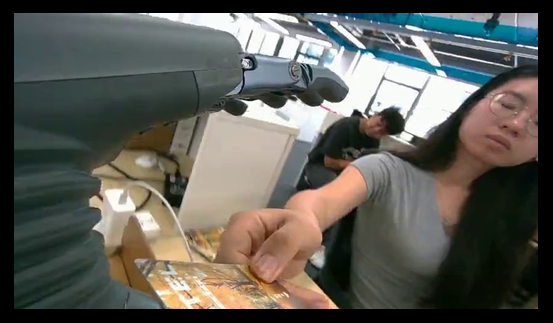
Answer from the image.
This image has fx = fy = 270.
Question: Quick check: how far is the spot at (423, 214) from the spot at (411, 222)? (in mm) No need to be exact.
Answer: 31

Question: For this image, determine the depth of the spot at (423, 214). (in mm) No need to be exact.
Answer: 564

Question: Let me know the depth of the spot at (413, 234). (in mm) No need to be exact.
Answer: 560

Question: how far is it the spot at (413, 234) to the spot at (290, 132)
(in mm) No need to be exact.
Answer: 340

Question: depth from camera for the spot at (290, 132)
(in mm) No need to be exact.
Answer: 538

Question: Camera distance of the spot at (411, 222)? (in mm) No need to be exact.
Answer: 566

